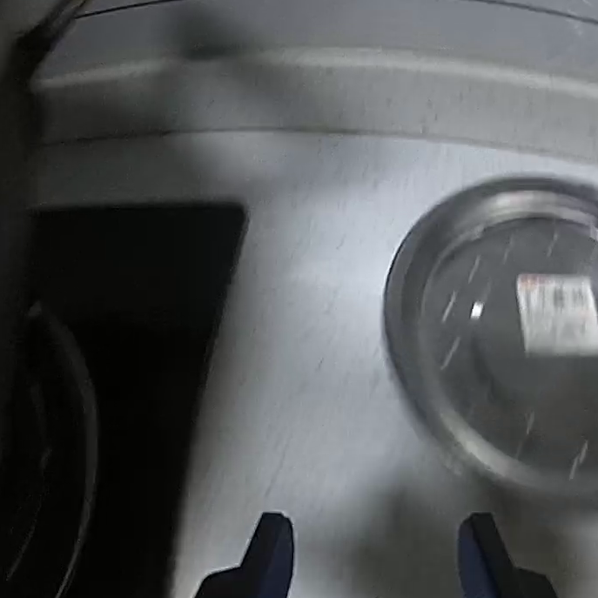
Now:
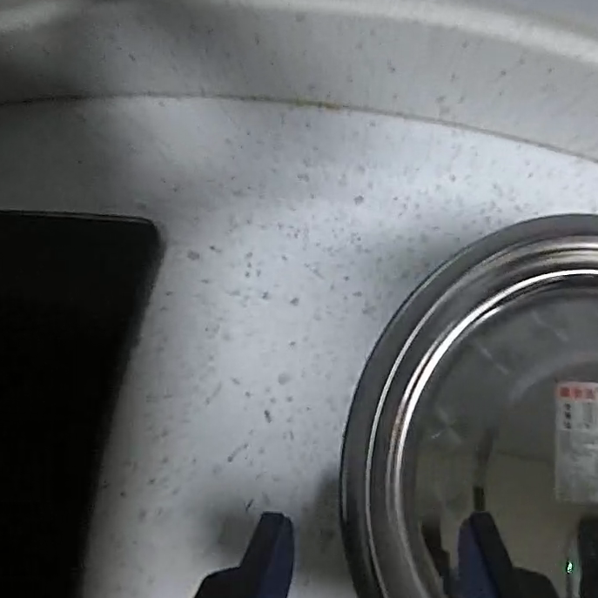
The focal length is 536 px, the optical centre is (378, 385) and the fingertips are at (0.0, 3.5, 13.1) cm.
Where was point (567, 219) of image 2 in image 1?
[509, 179]
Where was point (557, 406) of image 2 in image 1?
[519, 293]
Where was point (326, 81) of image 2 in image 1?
[347, 113]
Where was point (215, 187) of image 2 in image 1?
[279, 183]
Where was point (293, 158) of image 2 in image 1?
[330, 165]
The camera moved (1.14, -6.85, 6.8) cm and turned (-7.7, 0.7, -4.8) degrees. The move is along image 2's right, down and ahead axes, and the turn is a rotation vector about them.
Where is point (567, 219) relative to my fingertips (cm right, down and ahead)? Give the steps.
Match in image 1: (509, 179)
Lens distortion: too large to triangulate
Estimated depth ≈ 14.6 cm
Right of the camera ≈ 5.6 cm
Down from the camera ≈ -4.9 cm
From the fingertips = (right, down, depth) − fingertips = (5.6, -4.9, 14.6) − (0.0, 3.5, 13.1) = (5.6, -8.4, 1.5) cm
Between the fingers? no
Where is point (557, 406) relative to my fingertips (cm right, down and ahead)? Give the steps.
Match in image 1: (519, 293)
Lens distortion: small
Without the rotation = (519, 293) rotated by (7.7, -0.7, 4.8) degrees = (527, 230)
Parallax in y = 230 − 406 = -176 px
Pixels from centre = 230 − 385 = -155 px
Depth = (focal length × move down − pixels from centre × move ahead) / parallax = (536 × (-6.85) − (-155) × 6.8) / (-176) = (-3671.6 − (-1054)) / (-176) = -2617.6 / (-176) = 14.9 cm
Right of the camera ≈ 5.2 cm
Down from the camera ≈ 0.6 cm
From the fingertips = (right, down, depth) − fingertips = (5.2, 0.6, 14.9) − (0.0, 3.5, 13.1) = (5.2, -2.9, 1.8) cm
Between the fingers? no
